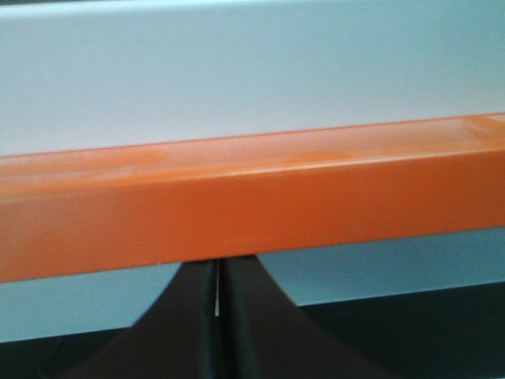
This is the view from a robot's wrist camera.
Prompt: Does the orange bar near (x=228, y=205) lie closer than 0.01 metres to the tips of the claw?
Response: No

